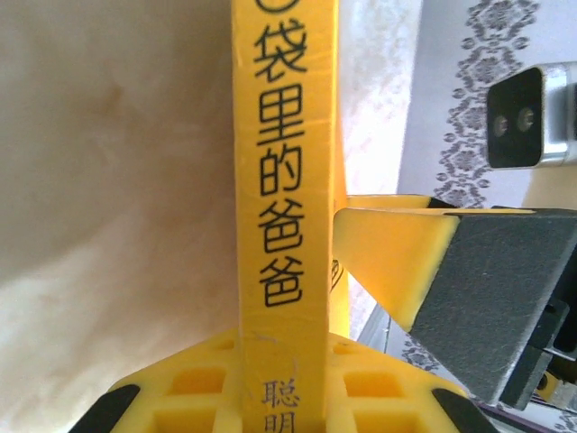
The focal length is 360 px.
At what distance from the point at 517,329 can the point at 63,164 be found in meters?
0.132

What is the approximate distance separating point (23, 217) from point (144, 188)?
3.7cm

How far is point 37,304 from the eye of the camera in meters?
0.096

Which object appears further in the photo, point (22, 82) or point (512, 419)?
point (512, 419)

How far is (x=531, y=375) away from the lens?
0.104 m

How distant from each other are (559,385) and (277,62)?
5.46 inches

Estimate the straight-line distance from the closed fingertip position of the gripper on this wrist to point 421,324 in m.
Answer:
0.039

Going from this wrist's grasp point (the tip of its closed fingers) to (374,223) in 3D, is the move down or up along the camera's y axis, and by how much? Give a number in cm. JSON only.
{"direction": "up", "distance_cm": 3.3}

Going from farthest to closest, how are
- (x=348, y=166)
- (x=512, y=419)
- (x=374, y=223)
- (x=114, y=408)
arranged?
(x=512, y=419), (x=348, y=166), (x=374, y=223), (x=114, y=408)

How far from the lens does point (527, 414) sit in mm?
536

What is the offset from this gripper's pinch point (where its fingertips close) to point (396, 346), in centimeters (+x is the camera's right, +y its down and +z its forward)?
(22.8, 22.2, 61.6)

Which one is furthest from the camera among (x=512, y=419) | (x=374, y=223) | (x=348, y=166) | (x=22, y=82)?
(x=512, y=419)

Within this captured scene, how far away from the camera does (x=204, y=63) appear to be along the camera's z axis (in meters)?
0.128

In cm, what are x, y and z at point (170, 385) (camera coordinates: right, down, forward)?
(-2.1, 3.1, 6.5)

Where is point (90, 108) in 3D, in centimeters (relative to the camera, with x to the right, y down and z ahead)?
(-5.3, -3.0, 9.6)

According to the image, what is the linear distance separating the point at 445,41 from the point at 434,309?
17.47 inches

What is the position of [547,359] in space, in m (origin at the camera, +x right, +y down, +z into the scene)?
(0.079, 0.042, 0.105)

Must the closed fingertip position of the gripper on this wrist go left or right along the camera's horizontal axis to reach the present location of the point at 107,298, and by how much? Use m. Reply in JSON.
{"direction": "left", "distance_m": 0.058}

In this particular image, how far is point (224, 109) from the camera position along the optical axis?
0.143m

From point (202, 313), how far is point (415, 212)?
0.349 feet

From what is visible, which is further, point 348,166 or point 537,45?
point 537,45

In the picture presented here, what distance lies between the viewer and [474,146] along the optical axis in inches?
18.48

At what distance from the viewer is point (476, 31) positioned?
1.357 feet

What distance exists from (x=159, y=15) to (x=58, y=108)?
1.71 inches

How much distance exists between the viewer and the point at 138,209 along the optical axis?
4.65 inches

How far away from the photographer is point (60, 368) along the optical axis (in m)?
0.107

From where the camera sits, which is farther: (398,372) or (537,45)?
(537,45)
